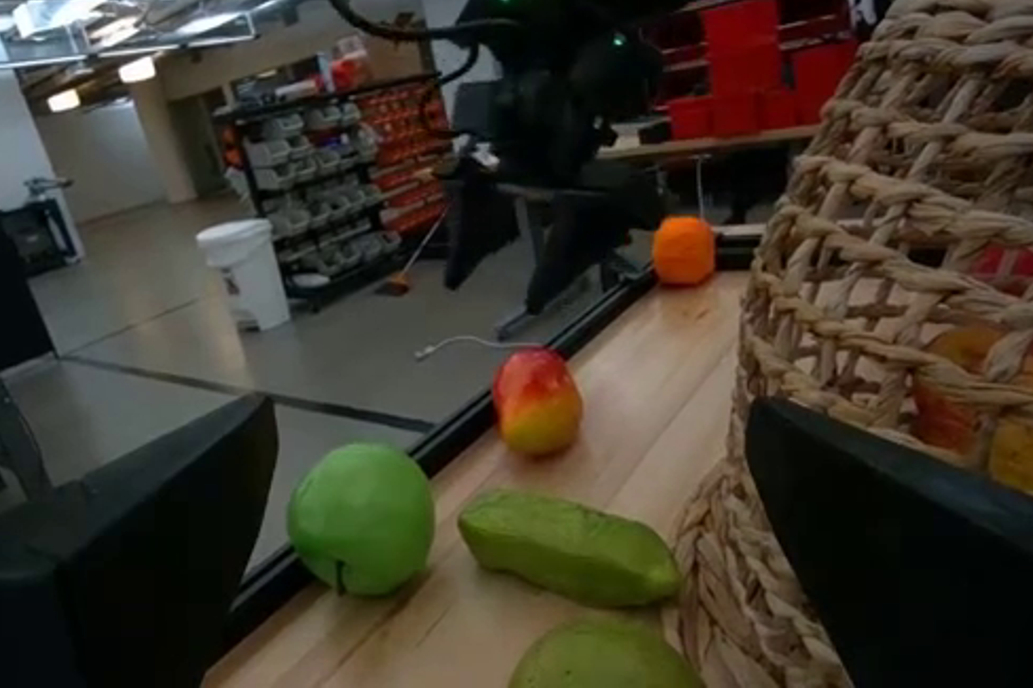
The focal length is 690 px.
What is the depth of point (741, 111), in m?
2.316
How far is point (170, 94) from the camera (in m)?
5.361
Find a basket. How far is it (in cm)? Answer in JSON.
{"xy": [964, 166], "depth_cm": 18.6}
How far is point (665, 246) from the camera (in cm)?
76.9
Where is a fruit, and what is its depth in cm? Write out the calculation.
Pixel: (363, 507)
Endpoints: (360, 445), (360, 593)
Size in the image = 593 − 445 = 148 px
Real size ≈ 8.0 cm
Distance = focal length × real size / size in the image = 690 × 8.0 / 148 = 37.3 cm
